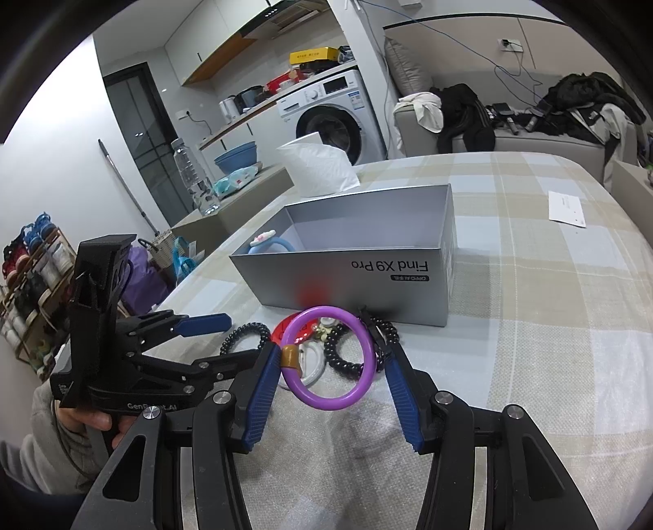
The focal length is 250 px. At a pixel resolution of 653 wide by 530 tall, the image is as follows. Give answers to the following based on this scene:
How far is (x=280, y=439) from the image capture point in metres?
0.132

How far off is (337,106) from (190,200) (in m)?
1.627

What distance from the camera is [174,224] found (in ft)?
6.301

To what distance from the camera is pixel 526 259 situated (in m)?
0.168

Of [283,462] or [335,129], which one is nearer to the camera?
[283,462]

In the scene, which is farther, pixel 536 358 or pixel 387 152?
pixel 387 152

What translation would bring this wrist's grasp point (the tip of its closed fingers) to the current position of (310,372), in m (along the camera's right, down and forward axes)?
(-0.018, 0.025, 0.036)

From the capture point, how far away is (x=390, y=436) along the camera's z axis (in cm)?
11.5

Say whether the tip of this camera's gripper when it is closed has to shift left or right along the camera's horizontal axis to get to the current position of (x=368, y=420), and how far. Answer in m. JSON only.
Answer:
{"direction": "right", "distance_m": 0.018}

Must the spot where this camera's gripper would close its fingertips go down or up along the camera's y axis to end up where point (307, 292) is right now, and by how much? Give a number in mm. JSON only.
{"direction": "up", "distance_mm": 29}

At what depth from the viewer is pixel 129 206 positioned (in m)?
1.082

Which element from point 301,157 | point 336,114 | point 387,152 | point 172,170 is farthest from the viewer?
point 172,170

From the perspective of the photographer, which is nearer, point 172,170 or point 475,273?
point 475,273

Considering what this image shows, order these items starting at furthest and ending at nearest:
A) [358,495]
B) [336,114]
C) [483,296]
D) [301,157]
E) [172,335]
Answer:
[336,114] → [301,157] → [172,335] → [483,296] → [358,495]

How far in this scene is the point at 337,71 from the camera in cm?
106.5

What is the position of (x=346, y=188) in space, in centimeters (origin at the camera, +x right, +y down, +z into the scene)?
(2.2, -17.4, 44.1)

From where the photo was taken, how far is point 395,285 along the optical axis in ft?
0.492

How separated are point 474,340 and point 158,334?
247mm

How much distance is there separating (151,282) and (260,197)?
0.931 metres

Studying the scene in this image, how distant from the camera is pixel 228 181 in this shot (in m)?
0.595

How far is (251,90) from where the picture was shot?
57.39 inches

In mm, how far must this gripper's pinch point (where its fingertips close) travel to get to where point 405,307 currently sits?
59

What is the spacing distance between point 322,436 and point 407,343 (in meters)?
0.080

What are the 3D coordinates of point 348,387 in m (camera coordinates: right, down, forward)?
(0.009, 0.066, 0.148)

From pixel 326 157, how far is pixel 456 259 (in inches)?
13.75

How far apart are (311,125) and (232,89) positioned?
4.572 feet

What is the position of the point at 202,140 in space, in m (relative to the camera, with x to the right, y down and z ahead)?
(-1.299, -1.407, 1.941)
